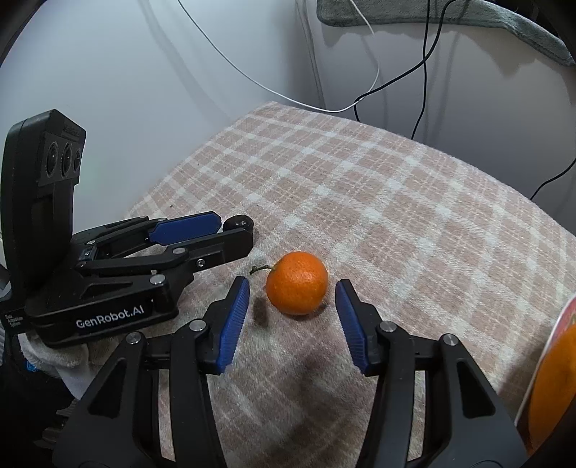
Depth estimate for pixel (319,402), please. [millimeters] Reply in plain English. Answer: Along the camera's viewing axis, pixel (319,402) is 95 mm out.
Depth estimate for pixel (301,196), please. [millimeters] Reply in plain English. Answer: Along the camera's viewing axis, pixel (301,196) is 188 mm out.
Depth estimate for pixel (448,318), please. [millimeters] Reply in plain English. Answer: Along the camera's viewing axis, pixel (448,318) is 103 mm out.
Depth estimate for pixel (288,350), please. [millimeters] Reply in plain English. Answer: Along the camera's viewing axis, pixel (288,350) is 119 mm out.
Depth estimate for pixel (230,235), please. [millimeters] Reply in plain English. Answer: Along the camera's viewing axis, pixel (230,235) is 129 mm out.
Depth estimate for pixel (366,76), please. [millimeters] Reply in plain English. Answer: Along the camera's viewing axis, pixel (366,76) is 320 mm out.
